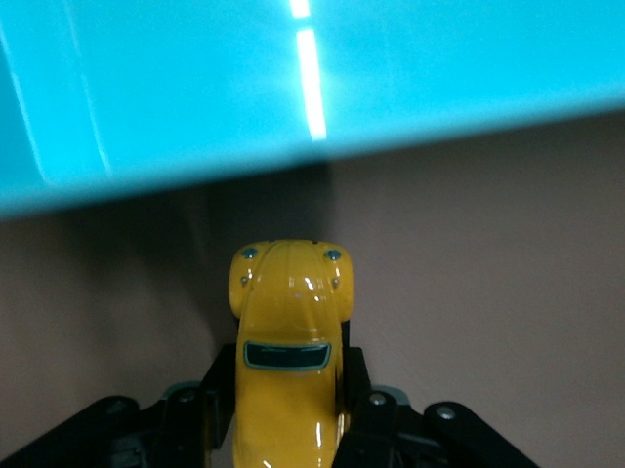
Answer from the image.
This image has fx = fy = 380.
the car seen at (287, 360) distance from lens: 12.6 cm
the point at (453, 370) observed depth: 19.2 cm
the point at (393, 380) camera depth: 18.9 cm
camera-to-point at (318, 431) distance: 12.3 cm
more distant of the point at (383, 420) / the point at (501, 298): the point at (501, 298)
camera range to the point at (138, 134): 16.3 cm
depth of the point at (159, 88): 16.1 cm
